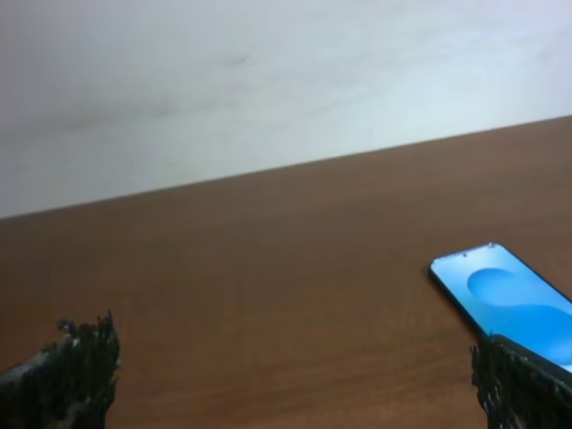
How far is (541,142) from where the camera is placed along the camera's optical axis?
20.98 inches

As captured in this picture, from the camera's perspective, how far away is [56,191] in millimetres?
644

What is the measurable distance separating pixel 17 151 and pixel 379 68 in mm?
564

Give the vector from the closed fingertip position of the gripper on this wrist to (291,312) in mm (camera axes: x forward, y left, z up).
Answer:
(249, -2, -53)

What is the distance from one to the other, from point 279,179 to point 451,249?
0.288 metres

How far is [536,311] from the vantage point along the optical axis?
0.281 m

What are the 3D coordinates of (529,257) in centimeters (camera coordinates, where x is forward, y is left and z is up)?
(34.1, -22.3, -4.0)

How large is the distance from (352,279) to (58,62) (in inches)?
19.69

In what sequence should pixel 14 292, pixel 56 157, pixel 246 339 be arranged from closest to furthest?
pixel 246 339 < pixel 14 292 < pixel 56 157

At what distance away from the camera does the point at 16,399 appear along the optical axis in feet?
0.212

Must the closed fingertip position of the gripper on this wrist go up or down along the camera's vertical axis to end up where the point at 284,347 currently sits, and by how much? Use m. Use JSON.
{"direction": "down", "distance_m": 0.073}

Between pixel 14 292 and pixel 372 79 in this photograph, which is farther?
pixel 372 79

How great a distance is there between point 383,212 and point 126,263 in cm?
31.0

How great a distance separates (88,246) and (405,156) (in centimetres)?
46.3

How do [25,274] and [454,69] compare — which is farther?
[454,69]

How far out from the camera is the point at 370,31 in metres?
0.530

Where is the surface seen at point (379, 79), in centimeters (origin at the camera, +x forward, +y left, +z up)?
(56.2, -13.8, 19.9)

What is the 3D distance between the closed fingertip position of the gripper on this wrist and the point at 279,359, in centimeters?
22.3

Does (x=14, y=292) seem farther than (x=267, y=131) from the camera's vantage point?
No

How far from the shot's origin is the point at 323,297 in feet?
1.157

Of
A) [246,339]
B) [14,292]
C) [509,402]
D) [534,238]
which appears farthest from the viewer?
[14,292]

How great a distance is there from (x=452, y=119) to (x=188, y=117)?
40.6 centimetres

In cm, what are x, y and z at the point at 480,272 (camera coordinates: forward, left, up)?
(32.7, -16.9, -5.0)

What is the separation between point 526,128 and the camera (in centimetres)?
58.1

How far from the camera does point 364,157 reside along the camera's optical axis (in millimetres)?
599

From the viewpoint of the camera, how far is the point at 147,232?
525 mm

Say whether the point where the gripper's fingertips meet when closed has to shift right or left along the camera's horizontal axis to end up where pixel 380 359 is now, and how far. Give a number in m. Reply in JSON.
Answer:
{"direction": "right", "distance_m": 0.067}
